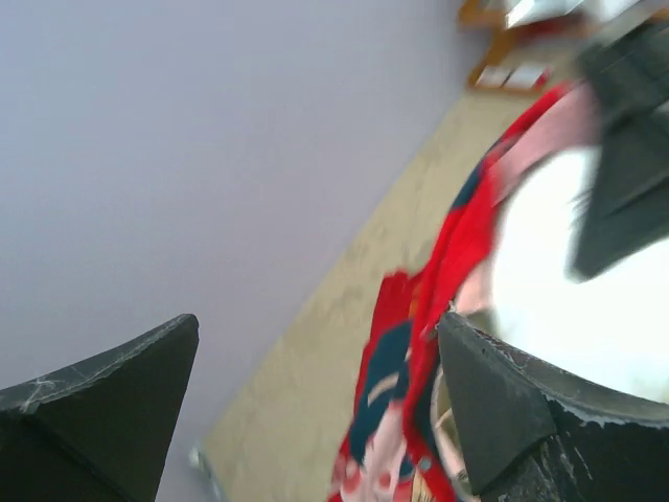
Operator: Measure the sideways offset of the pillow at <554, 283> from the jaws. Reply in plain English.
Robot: Measured sideways from the fingers, the position of the pillow at <554, 283> is 0.13 m to the right.
